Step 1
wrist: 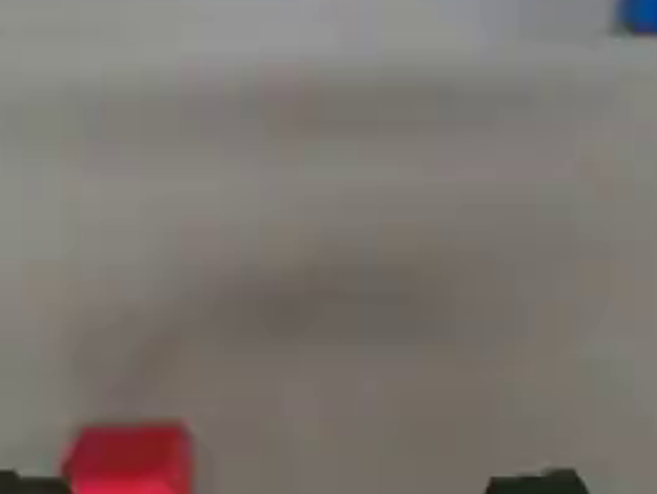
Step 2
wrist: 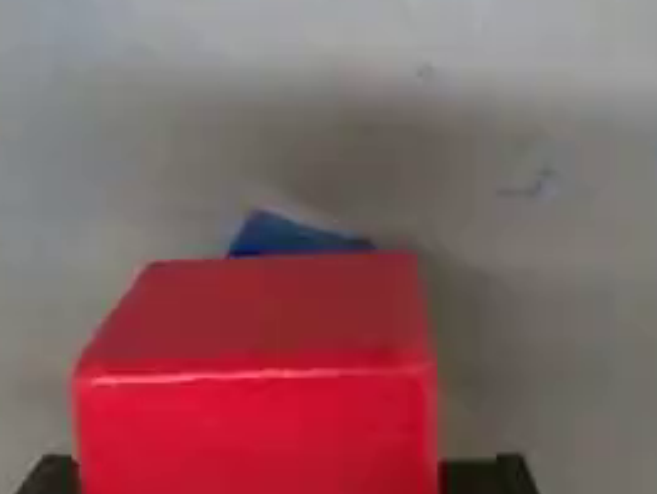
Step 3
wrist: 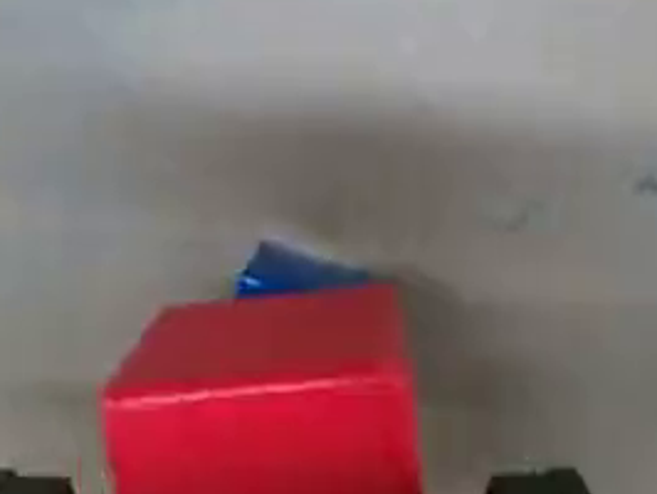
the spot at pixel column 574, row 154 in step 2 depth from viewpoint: 22.4 centimeters.
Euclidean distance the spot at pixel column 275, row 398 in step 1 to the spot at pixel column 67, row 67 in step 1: 17.4 centimeters.
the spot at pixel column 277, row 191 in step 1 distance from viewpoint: 41.6 centimeters.
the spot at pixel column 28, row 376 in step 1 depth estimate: 44.0 centimeters.
